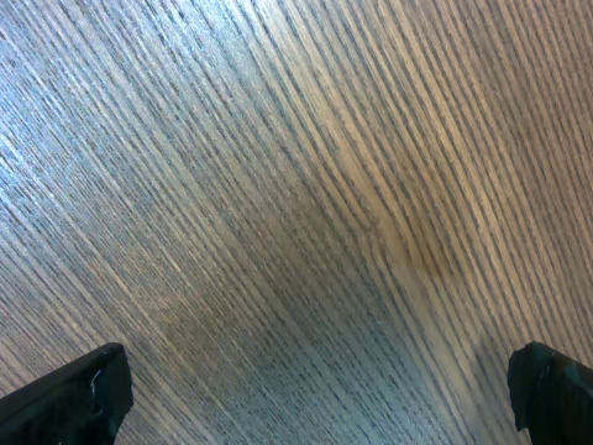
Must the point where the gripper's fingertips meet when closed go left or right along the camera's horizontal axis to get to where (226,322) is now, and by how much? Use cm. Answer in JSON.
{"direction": "left", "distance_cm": 2.6}

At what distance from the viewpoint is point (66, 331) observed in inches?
4.38

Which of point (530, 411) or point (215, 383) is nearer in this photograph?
point (530, 411)

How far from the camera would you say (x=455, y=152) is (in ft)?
0.34

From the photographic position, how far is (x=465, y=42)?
98 millimetres

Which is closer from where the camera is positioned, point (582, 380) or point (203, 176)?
point (582, 380)

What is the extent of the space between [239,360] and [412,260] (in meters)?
0.06

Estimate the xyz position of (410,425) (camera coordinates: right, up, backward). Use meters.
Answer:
(0.035, -0.063, -0.121)

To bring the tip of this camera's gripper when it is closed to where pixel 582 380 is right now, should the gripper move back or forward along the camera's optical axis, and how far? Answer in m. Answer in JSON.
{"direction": "back", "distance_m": 0.025}

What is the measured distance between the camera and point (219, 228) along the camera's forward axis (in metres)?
0.11

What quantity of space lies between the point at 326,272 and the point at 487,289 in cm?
4.7

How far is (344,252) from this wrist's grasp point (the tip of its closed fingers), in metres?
0.03

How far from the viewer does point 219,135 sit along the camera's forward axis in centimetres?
10.2

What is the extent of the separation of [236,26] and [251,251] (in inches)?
2.19

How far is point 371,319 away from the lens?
0.11 metres

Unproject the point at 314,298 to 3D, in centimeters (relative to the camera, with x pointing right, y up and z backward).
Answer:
(0.5, -2.1, -11.1)

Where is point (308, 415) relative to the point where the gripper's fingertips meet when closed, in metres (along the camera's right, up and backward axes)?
(-0.003, -0.023, -0.024)

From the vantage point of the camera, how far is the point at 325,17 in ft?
0.32

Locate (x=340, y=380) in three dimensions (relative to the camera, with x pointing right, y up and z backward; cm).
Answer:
(1.3, -4.6, -11.7)

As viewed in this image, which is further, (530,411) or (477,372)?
(477,372)

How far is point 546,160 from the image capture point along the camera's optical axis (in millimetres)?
105

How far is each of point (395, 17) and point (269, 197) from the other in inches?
2.14

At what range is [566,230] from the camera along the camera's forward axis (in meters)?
0.11

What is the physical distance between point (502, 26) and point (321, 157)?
0.186 ft

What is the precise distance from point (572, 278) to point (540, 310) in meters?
0.01
